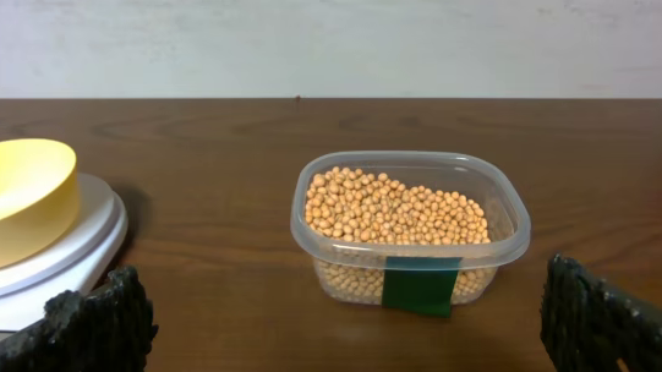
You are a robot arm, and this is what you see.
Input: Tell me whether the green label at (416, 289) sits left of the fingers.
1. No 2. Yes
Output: 1
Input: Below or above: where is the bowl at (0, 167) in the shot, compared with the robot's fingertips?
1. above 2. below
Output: 1
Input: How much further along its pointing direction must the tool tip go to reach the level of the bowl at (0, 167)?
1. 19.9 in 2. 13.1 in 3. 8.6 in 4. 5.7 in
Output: 3
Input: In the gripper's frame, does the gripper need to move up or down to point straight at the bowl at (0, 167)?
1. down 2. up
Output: 1
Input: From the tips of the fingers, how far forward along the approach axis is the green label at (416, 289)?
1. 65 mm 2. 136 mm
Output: 2
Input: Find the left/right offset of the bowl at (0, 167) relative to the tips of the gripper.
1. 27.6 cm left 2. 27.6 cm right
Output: 1
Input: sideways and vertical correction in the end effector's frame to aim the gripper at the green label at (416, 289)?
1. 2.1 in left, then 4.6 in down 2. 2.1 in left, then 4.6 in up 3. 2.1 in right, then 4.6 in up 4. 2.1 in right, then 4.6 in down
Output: 4
